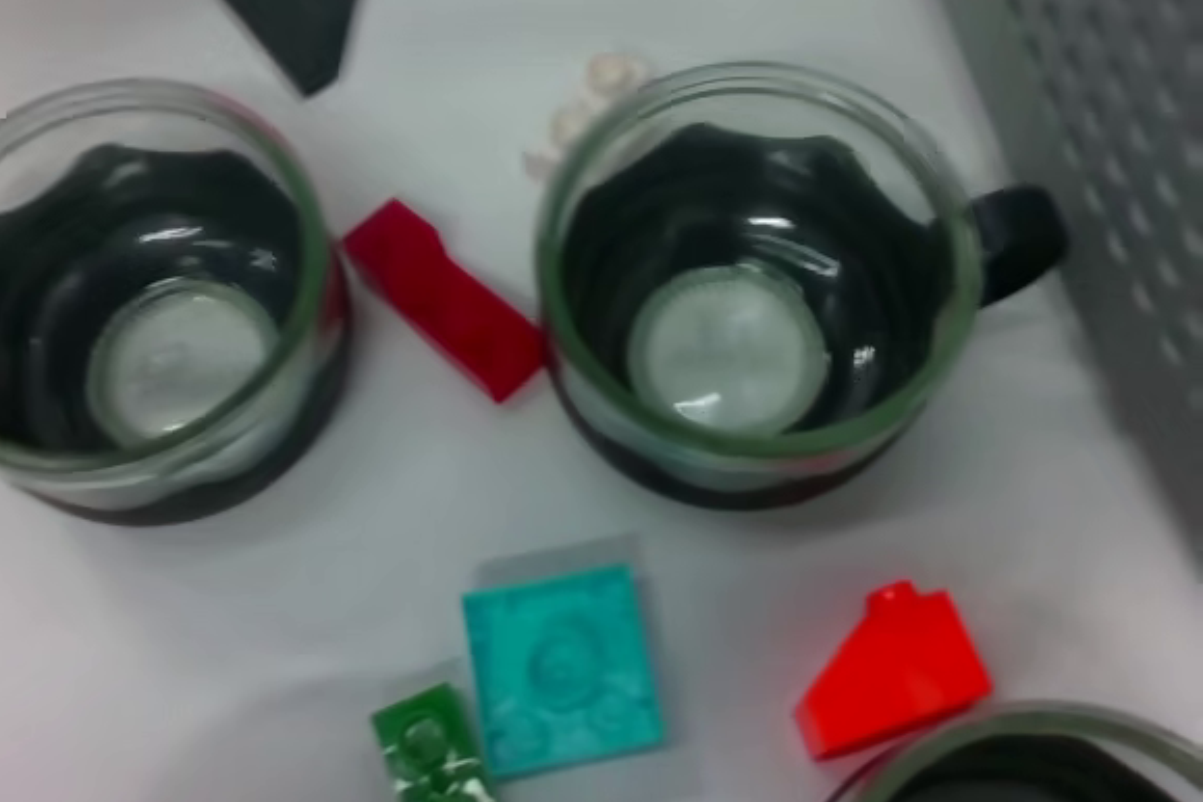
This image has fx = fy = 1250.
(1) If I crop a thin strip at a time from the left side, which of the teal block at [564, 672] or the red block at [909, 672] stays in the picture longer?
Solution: the red block
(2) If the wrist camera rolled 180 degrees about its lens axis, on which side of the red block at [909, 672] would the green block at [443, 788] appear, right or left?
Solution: right
